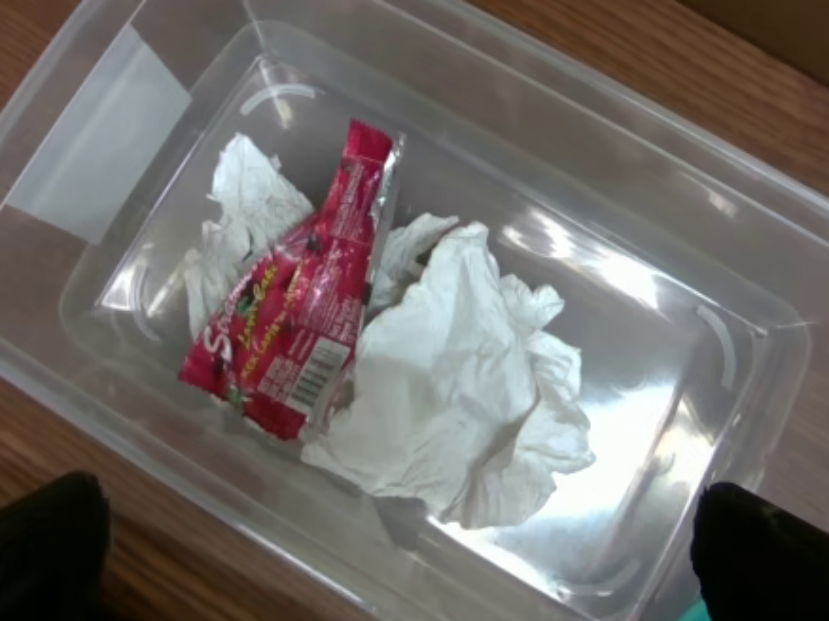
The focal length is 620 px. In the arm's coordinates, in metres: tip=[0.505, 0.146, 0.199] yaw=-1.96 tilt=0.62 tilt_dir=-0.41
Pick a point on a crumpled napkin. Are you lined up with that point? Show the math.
Crumpled napkin: pixel (458, 383)
Spot straight below the gripper: (394, 434)
Gap right in the image ~ 0.028 m
Gap up in the image ~ 0.022 m
Image right, in the arm's axes = (cos(yaw), sin(yaw)) = (cos(-1.96), sin(-1.96)) = (-0.379, -0.925)
Image up, in the arm's axes = (-sin(yaw), cos(yaw)) = (0.925, -0.379)
Move = gap right * image right + gap up * image up = 0.028 * (-0.379, -0.925) + 0.022 * (0.925, -0.379) = (0.010, -0.034) m
New position = tip + move = (0.505, 0.146) + (0.010, -0.034) = (0.515, 0.112) m
Length of the move = sqrt(0.010**2 + (-0.034)**2) = 0.035 m
Lined up (within 0.02 m)? 0.035 >= 0.02, so no
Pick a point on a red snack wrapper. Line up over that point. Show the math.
Red snack wrapper: pixel (298, 298)
Spot straight below the gripper: (394, 434)
Gap right in the image ~ -0.042 m
Gap up in the image ~ 0.058 m
Image right, in the arm's axes = (cos(yaw), sin(yaw)) = (cos(-1.96), sin(-1.96)) = (-0.379, -0.925)
Image up, in the arm's axes = (-sin(yaw), cos(yaw)) = (0.925, -0.379)
Move = gap right * image right + gap up * image up = -0.042 * (-0.379, -0.925) + 0.058 * (0.925, -0.379) = (0.070, 0.017) m
New position = tip + move = (0.505, 0.146) + (0.070, 0.017) = (0.575, 0.163) m
Length of the move = sqrt(0.070**2 + 0.017**2) = 0.072 m
Already lined up (within 0.02 m)? 0.072 >= 0.02, so no
